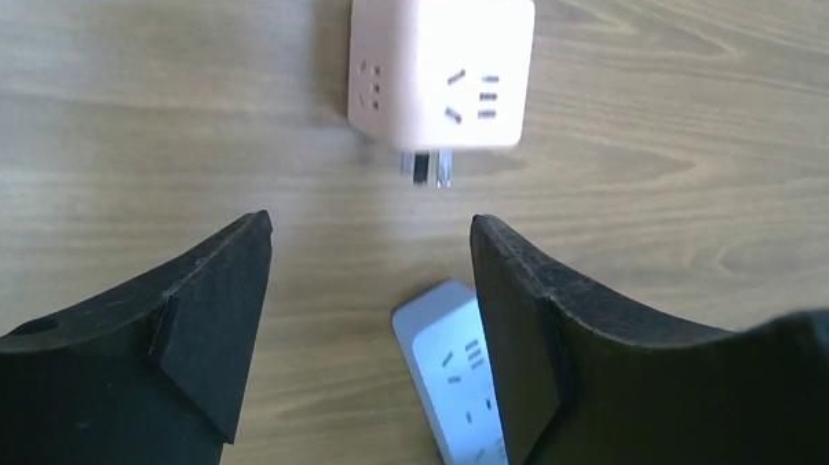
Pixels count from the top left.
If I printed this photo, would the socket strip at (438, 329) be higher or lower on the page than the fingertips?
lower
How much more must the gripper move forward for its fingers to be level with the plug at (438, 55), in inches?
2.5
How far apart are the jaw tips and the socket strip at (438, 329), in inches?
4.9
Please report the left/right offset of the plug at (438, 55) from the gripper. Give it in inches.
0.9 to the right
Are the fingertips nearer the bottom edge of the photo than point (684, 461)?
no
